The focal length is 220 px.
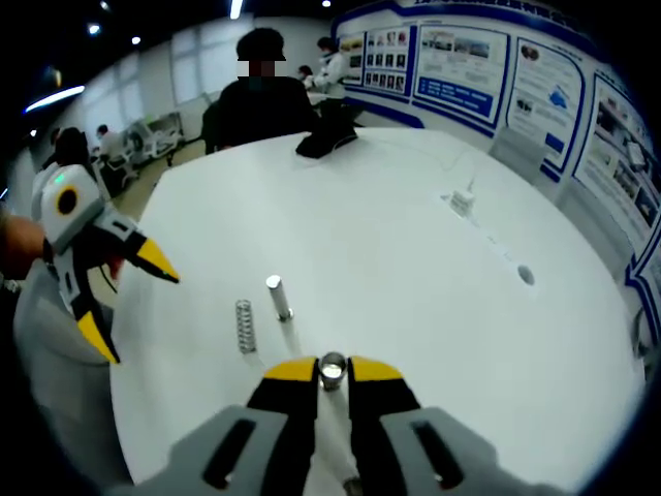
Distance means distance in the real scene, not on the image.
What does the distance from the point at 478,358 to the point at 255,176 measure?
47.5cm

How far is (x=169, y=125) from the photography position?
270.0cm

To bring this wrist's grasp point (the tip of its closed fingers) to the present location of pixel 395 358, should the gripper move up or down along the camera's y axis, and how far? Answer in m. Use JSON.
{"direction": "down", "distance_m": 0.031}

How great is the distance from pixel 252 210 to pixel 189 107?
4.509 m

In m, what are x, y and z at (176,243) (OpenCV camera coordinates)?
(-0.242, -0.019, 0.270)

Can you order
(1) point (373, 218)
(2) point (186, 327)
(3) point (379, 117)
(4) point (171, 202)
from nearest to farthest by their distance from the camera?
(2) point (186, 327) → (1) point (373, 218) → (4) point (171, 202) → (3) point (379, 117)

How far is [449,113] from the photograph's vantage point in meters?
1.698

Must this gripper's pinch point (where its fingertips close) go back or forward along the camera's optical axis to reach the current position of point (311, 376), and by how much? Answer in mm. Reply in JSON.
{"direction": "back", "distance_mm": 46}

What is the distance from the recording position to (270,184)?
1.248 feet

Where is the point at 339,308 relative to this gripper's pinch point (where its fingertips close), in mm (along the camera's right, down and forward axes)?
(1, -9, 88)

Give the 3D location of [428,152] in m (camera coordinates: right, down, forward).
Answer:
(0.284, -0.312, 0.559)

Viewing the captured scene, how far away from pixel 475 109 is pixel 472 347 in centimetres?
228.8

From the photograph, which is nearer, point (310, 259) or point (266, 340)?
point (266, 340)

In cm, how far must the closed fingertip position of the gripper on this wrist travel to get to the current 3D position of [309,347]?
6.7

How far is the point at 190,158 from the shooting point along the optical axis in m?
2.639

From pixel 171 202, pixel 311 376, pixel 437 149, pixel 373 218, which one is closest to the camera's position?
pixel 311 376

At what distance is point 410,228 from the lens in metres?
0.301

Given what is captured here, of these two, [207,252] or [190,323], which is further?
[207,252]

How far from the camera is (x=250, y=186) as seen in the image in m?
0.378

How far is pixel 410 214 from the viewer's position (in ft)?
1.071

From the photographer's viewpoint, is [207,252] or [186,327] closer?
[186,327]

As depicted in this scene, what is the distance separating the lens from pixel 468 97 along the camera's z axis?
1395 millimetres

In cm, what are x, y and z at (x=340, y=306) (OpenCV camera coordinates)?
(0.6, 5.1, 21.5)

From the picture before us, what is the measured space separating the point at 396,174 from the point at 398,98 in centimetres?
275.3

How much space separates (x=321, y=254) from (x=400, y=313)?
115 mm

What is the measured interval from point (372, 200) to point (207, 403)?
354 mm

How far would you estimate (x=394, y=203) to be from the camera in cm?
34.6
